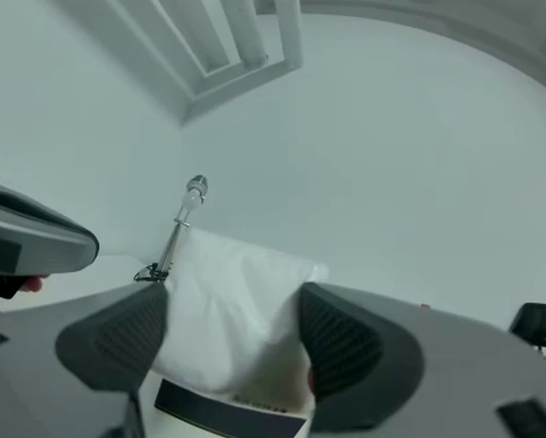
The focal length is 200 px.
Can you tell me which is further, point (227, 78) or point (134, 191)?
point (227, 78)

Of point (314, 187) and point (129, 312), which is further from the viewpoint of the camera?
point (314, 187)

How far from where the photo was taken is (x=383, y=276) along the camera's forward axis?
2.246 feet

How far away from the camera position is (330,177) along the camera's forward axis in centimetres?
75.3

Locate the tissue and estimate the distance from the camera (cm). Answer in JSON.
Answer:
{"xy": [232, 312], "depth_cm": 9.5}

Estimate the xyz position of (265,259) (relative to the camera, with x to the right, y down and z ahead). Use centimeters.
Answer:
(-0.4, 2.2, 10.8)

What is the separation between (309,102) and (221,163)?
0.478 metres

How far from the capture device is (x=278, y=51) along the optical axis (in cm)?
87.6

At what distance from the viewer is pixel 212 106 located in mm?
881

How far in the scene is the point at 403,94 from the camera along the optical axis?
29.57 inches

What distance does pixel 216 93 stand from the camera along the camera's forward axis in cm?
89.1

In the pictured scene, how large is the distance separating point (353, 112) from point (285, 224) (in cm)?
55.3

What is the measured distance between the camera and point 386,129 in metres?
0.745

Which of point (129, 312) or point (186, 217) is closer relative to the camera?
point (129, 312)

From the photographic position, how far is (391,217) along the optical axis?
70.6 cm

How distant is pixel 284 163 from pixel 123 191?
0.674 metres

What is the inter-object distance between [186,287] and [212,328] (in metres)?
0.025

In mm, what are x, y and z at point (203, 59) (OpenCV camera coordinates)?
(-355, -892, 852)
